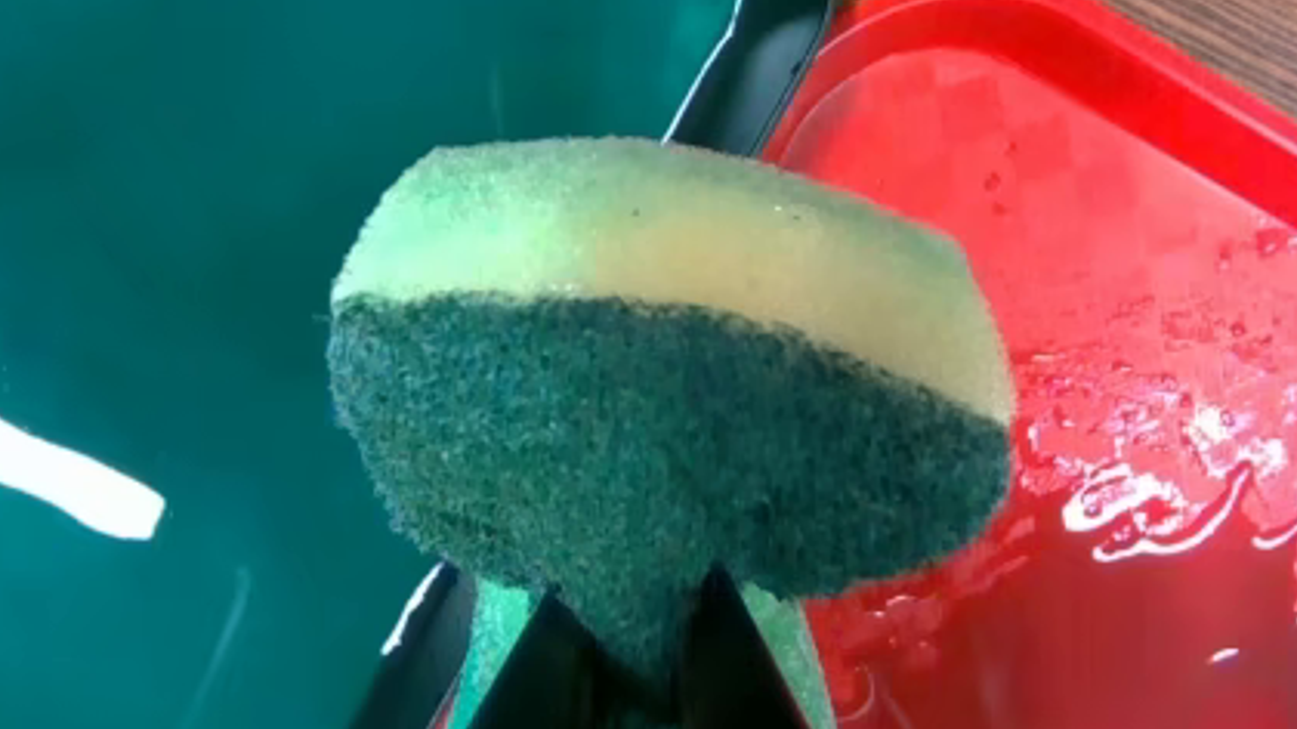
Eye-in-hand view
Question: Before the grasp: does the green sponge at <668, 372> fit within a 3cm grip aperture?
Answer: no

